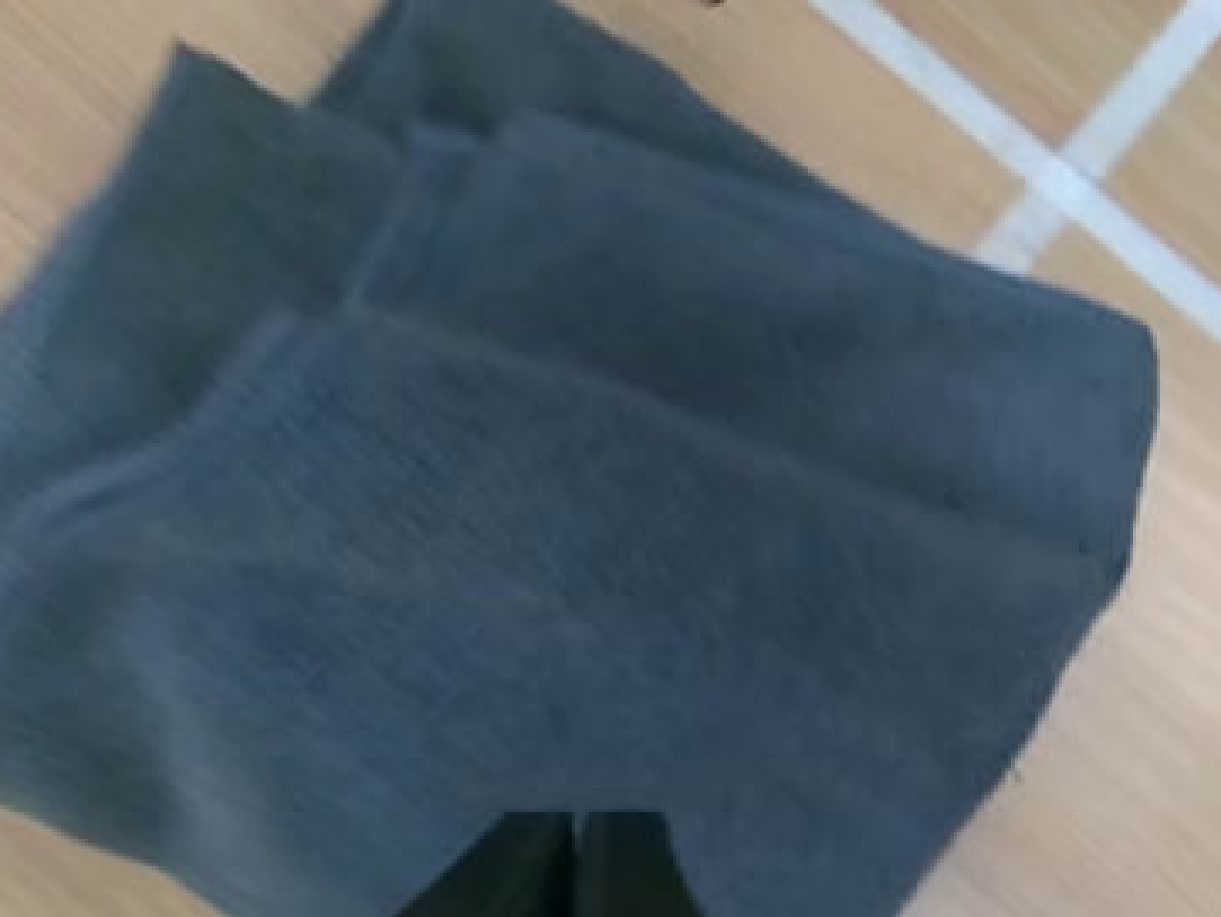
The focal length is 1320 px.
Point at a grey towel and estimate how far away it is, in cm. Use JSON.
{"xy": [465, 441], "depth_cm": 26.6}
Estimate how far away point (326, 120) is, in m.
0.286
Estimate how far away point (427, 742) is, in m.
0.254
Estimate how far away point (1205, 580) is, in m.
0.305
